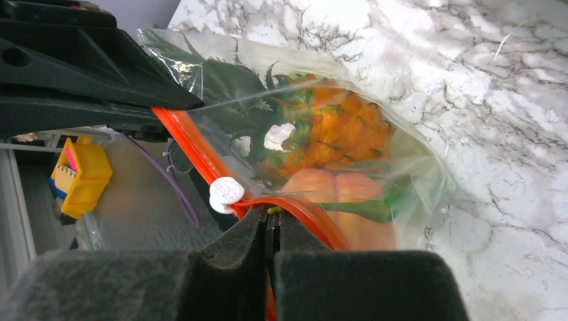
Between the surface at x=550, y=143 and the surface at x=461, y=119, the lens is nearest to the surface at x=550, y=143.
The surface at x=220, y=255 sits 0.07 m from the camera.
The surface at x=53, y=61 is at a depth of 0.13 m.
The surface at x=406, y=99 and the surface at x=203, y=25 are 0.41 m apart.
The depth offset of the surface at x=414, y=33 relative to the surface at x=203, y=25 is -0.22 m.
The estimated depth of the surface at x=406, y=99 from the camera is 0.32 m.
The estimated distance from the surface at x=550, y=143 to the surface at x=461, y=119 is 0.07 m.
